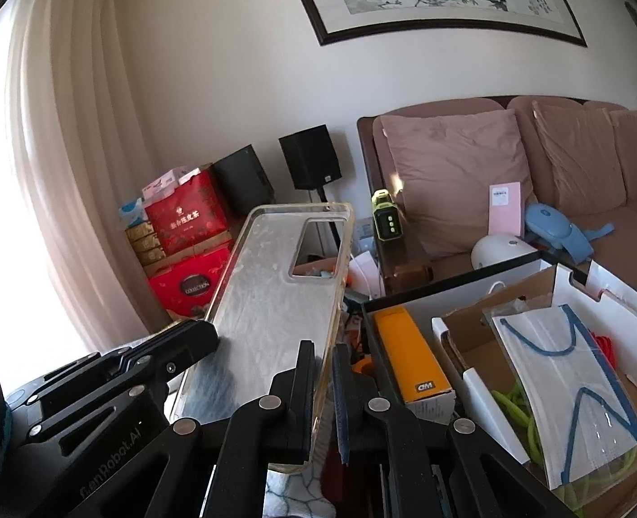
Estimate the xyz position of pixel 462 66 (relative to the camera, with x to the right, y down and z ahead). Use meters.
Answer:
(0.643, -0.888, 0.907)

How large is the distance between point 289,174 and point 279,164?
60 mm

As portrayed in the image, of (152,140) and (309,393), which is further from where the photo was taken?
(152,140)

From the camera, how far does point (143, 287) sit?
86.3 centimetres

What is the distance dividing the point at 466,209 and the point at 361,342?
556 millimetres

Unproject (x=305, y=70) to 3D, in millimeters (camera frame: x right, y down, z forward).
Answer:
(-57, -809, 988)

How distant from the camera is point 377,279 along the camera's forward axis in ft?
2.670

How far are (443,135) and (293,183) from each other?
0.593 metres

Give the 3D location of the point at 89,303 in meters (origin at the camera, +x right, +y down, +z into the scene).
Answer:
(-0.682, 0.119, 0.612)

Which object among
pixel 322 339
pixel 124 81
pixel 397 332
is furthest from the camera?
pixel 124 81

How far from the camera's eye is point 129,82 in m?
0.918

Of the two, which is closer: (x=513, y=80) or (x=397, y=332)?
(x=397, y=332)

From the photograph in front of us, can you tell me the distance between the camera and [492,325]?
21.5cm

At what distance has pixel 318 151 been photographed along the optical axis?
0.959 metres

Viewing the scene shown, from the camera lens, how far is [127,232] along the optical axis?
860 mm

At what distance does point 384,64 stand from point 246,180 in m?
0.778

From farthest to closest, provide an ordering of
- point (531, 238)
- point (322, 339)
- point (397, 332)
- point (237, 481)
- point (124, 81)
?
point (124, 81) → point (531, 238) → point (397, 332) → point (322, 339) → point (237, 481)

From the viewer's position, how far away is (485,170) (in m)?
0.775

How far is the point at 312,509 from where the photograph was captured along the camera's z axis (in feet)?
0.549

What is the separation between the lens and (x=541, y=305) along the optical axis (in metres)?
0.252

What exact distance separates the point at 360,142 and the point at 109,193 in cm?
102.1

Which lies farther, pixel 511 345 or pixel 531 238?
pixel 531 238

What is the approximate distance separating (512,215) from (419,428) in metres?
0.842
